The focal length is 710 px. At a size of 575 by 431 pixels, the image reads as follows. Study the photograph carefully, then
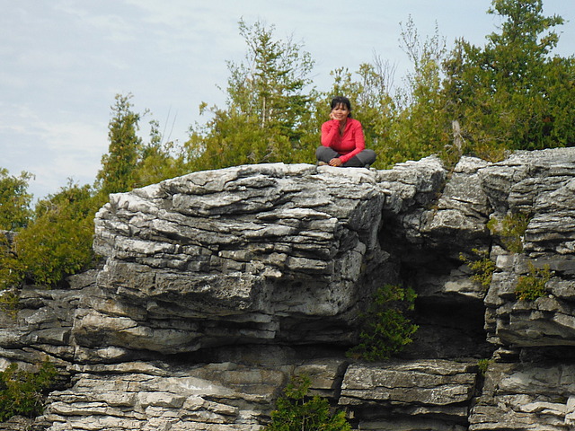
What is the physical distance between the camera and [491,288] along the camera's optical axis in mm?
14789

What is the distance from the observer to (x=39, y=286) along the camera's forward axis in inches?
741

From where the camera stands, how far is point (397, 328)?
55.1 ft

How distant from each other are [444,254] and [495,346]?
104 inches

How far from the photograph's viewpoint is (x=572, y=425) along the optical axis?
45.1 feet

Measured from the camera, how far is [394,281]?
17766 mm

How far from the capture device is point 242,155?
22.0 metres

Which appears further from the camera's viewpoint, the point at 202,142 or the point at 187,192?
the point at 202,142

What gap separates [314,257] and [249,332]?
2.50 metres

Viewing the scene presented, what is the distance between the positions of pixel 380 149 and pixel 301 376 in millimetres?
8561

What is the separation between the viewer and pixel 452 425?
1530 cm

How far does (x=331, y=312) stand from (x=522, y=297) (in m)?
4.15

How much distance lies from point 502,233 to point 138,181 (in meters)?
13.5

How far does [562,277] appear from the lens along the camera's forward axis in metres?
13.5

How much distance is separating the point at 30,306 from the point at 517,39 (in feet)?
56.0

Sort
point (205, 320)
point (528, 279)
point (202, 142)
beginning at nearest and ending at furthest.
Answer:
1. point (528, 279)
2. point (205, 320)
3. point (202, 142)

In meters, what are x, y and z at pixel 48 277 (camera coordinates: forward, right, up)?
(18.75, -6.35, -1.63)

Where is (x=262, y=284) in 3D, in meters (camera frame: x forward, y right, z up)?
(15.08, -0.53, -1.46)

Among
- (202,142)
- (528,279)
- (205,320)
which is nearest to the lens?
(528,279)

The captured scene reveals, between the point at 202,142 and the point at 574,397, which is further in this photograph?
the point at 202,142

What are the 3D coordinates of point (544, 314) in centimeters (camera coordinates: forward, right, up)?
(1352, 492, -190)

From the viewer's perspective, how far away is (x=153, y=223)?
15320mm

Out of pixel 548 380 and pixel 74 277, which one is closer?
pixel 548 380
